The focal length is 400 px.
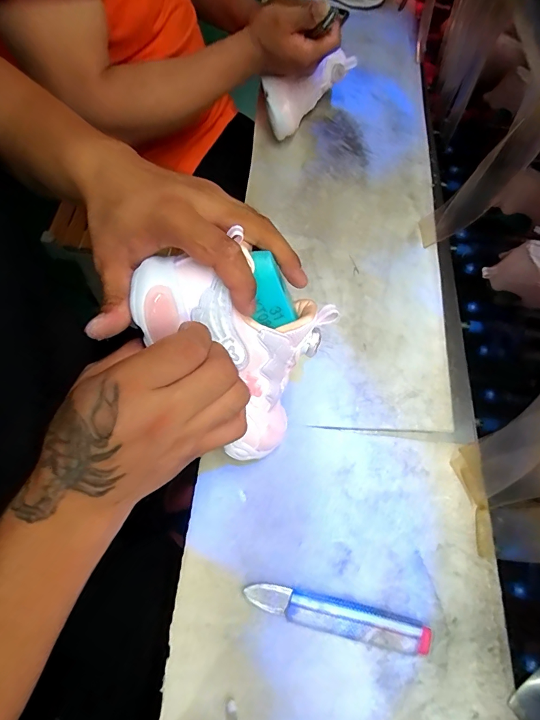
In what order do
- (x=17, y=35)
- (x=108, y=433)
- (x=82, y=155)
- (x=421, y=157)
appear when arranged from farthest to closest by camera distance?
(x=421, y=157)
(x=17, y=35)
(x=82, y=155)
(x=108, y=433)

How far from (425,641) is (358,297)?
362mm

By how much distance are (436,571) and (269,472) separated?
0.183m

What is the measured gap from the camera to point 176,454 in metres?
0.262

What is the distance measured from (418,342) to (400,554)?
23.6 centimetres

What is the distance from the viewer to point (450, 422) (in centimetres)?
44.4

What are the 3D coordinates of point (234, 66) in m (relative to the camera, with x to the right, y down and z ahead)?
(-0.046, -0.378, 0.509)

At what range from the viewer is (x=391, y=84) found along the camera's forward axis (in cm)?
72.2

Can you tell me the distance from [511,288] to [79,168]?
53.8cm

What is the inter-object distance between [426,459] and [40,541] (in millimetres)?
349

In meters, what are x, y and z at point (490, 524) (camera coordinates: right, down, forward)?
(0.222, 0.164, 0.400)

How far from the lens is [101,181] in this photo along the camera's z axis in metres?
0.284

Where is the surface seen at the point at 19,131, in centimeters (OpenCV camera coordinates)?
(-19.7, -18.0, 31.9)

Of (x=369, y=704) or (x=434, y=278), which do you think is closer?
(x=369, y=704)

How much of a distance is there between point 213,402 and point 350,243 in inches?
15.16

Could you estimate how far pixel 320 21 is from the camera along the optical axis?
46.5 centimetres

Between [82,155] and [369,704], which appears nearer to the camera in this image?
[82,155]

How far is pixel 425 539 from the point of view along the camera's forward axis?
39.2cm

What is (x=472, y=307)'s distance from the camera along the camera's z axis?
585 mm

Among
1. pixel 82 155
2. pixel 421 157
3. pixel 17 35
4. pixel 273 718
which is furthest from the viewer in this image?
pixel 421 157

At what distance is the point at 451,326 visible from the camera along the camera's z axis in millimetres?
505

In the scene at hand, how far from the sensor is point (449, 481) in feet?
1.365
